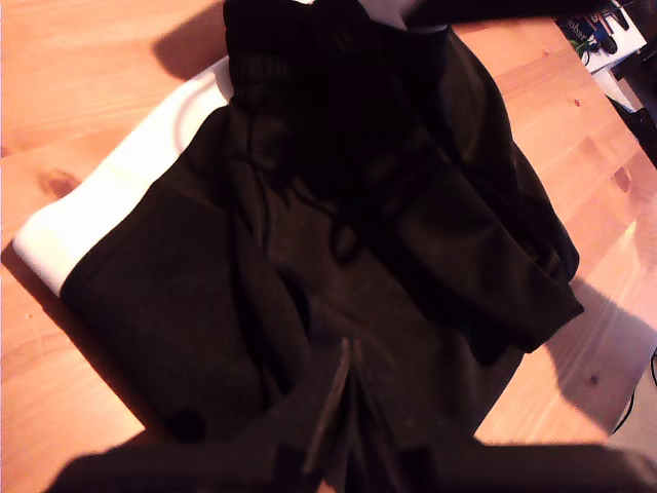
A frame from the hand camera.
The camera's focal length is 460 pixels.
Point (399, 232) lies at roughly 27.6 centimetres from the camera.
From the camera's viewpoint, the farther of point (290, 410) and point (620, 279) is point (620, 279).
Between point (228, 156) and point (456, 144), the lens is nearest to point (228, 156).
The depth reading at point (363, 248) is 26.7 centimetres.
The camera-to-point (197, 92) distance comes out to 26.4 centimetres.
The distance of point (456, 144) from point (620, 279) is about 21.9 centimetres.
